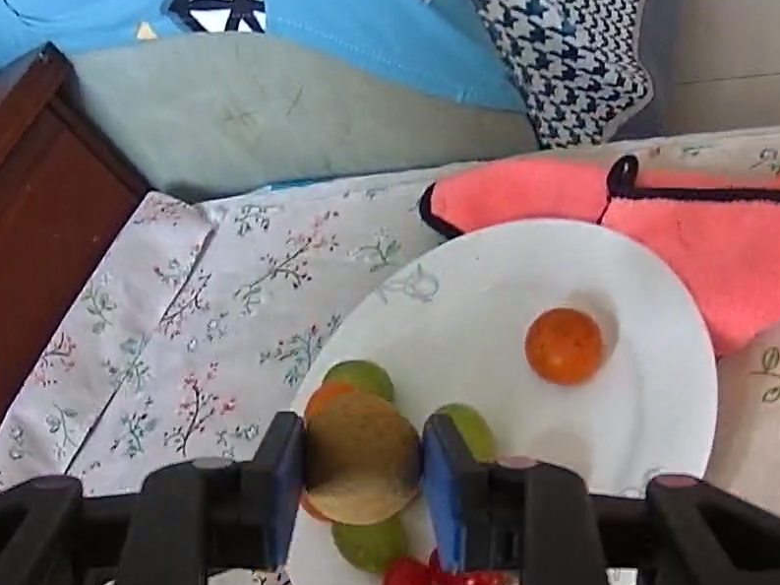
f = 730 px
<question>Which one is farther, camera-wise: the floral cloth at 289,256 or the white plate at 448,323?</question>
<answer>The floral cloth.</answer>
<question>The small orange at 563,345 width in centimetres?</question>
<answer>3.2 centimetres.</answer>
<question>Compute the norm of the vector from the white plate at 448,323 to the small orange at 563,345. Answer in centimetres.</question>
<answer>8.0 centimetres.</answer>
